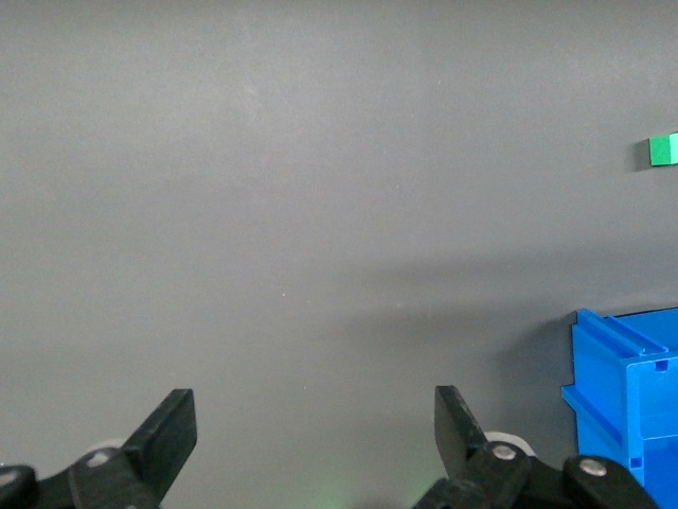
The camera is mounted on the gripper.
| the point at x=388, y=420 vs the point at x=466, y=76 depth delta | 10 cm |
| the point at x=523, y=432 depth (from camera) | 60 cm |
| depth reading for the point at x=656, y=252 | 54 cm |
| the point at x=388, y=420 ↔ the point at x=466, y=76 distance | 48 cm |
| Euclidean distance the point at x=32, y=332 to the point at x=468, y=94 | 68 cm |
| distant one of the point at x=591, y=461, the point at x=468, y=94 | the point at x=468, y=94 |
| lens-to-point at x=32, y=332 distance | 58 cm |
